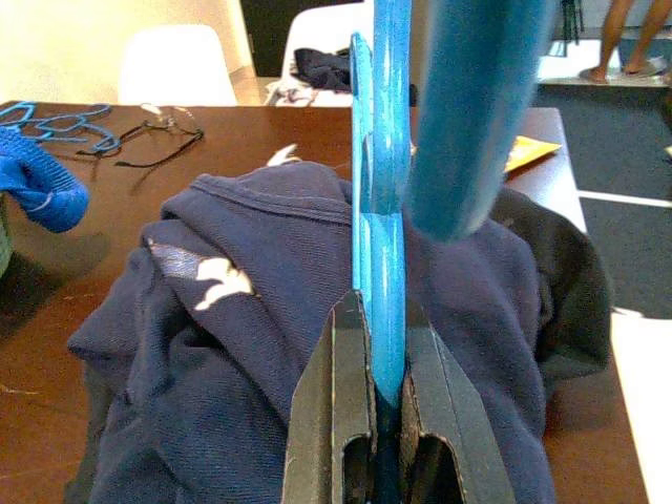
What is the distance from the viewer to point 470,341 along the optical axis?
0.578 feet

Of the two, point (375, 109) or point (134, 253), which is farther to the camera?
point (134, 253)

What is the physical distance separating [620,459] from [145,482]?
0.230 m

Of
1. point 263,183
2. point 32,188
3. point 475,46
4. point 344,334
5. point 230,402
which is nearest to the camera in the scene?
point 475,46

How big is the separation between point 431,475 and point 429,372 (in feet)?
0.055

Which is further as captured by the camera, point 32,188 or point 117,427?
point 32,188

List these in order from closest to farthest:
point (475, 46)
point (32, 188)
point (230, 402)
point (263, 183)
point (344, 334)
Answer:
point (475, 46)
point (344, 334)
point (230, 402)
point (263, 183)
point (32, 188)

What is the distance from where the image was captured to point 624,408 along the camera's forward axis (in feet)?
0.786

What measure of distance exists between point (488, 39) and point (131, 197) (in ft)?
1.612

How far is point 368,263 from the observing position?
0.089 m

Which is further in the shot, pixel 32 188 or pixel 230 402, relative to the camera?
pixel 32 188

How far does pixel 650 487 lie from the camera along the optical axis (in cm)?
20.7

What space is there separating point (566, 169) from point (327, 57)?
2.340 feet

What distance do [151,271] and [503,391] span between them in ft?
0.554

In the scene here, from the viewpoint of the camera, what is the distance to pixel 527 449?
0.158m

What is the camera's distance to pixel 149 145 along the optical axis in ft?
1.961

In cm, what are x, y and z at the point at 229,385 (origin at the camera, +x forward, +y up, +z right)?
(16.2, -5.4, -4.1)

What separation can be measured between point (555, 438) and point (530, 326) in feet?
0.261

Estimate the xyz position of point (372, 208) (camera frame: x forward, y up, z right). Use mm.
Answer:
(85, 7, 7)

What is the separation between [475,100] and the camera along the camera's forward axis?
2.70 inches

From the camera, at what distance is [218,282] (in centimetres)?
18.4

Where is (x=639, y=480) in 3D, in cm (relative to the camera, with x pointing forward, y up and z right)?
(21.1, -11.8, 15.1)

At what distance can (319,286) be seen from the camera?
0.535ft
